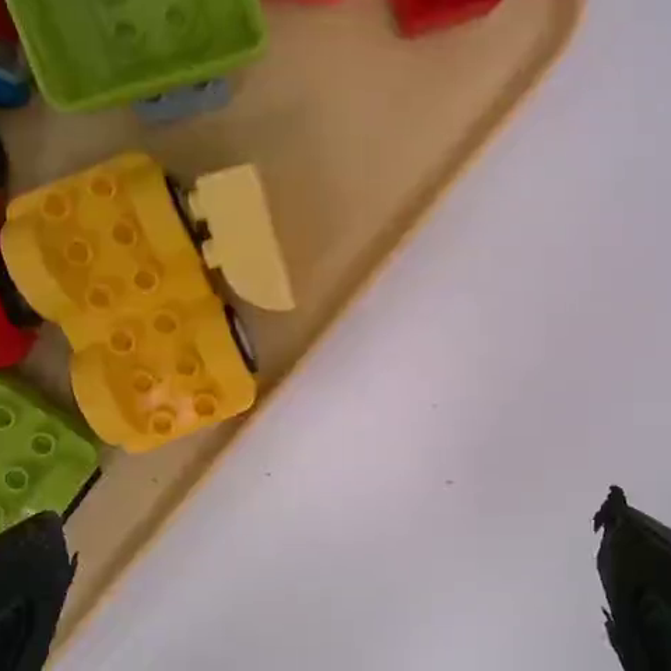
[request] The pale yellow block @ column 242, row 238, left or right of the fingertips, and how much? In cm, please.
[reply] 3 cm to the left.
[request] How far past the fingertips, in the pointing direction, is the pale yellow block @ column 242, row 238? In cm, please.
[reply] The pale yellow block @ column 242, row 238: 10 cm.
